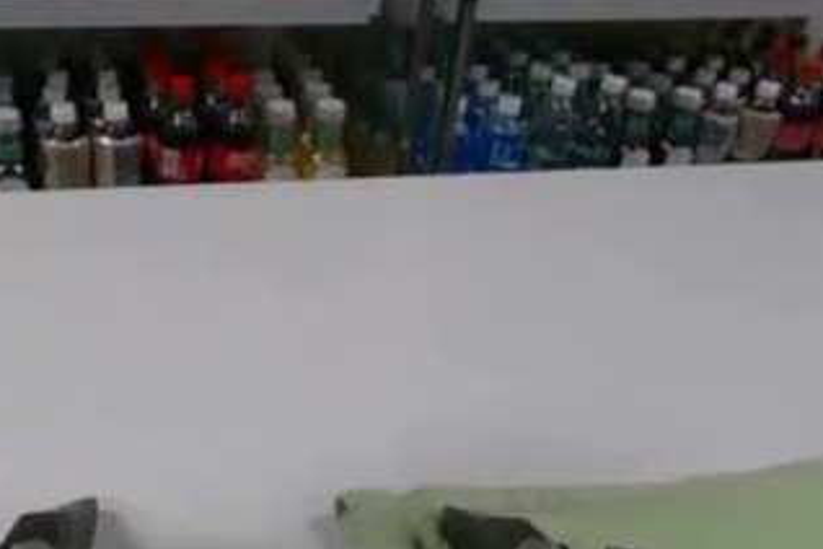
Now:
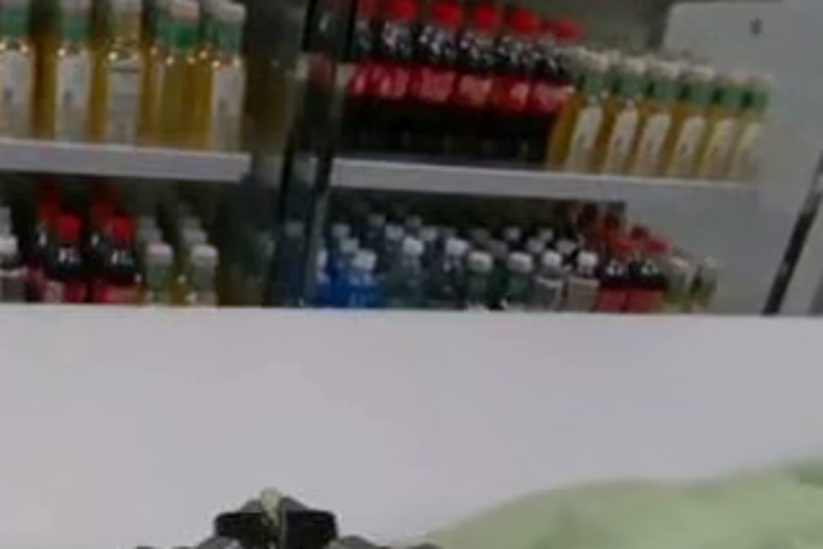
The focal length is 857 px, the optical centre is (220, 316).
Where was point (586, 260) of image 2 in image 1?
[766, 90]
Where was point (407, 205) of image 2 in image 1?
[554, 39]
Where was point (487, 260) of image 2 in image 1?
[649, 97]
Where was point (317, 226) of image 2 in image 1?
[457, 70]
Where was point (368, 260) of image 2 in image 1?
[513, 105]
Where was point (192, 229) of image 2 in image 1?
[315, 81]
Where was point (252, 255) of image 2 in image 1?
[381, 106]
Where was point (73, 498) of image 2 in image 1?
[278, 442]
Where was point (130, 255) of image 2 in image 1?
[250, 113]
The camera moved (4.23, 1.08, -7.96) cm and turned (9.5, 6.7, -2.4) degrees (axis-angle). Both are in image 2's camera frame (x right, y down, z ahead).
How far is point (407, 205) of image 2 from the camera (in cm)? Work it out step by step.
Match in image 1: (554, 39)
Lens distortion: small
Corrected for the turn = (554, 39) rotated by (-9.5, -6.7, 2.4) degrees = (441, 208)
Parallax in x = 441 - 407 = 34 px
Pixels from centre = 441 - 220 = 221 px
Depth = (focal length * move right - pixels from centre * move ahead) / parallax = (857 * 4.23 - 221 * (-7.96)) / 34 = (3625.11 - (-1759.16)) / 34 = 5384.27 / 34 = 158.4 cm
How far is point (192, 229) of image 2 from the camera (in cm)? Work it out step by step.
Match in image 1: (315, 81)
Lens distortion: small
Corrected for the turn = (315, 81) rotated by (-9.5, -6.7, 2.4) degrees = (219, 231)
Parallax in x = 219 - 192 = 27 px
Pixels from centre = 219 - 220 = -1 px
Depth = (focal length * move right - pixels from centre * move ahead) / parallax = (857 * 4.23 - (-1) * (-7.96)) / 27 = (3625.11 - 7.96) / 27 = 3617.15 / 27 = 134.0 cm
